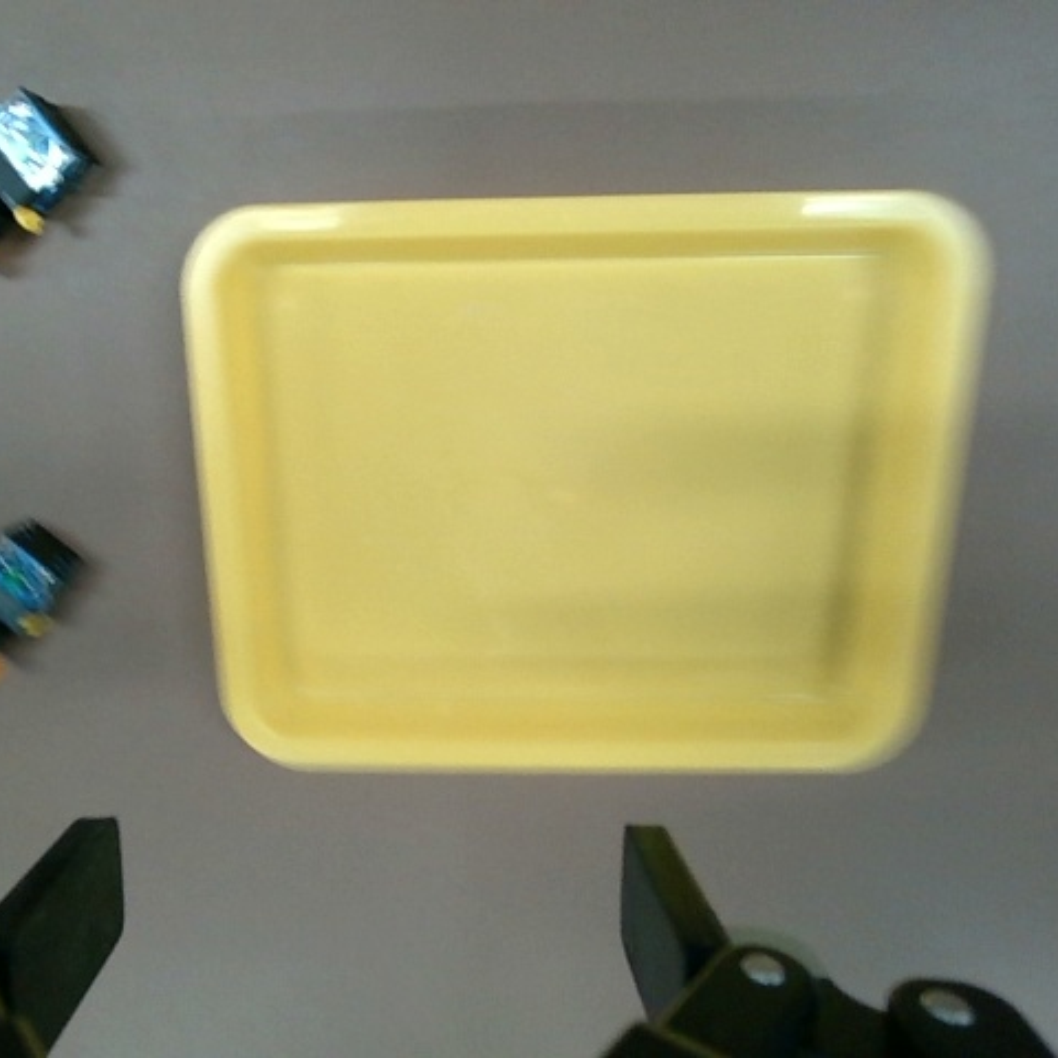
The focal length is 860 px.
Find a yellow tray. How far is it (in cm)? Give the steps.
Location: (580, 479)
Opposite edges: (202, 490), (956, 478)
Size in the image = sqrt((956 - 202)^2 + (490 - 478)^2) = 754 px
Actual size ≈ 34.2 cm
Depth = focal length * actual size / size in the image = 860 * 34.2 / 754 = 39.0 cm
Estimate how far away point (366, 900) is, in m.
0.482
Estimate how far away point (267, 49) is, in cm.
36.5
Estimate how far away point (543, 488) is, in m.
0.410
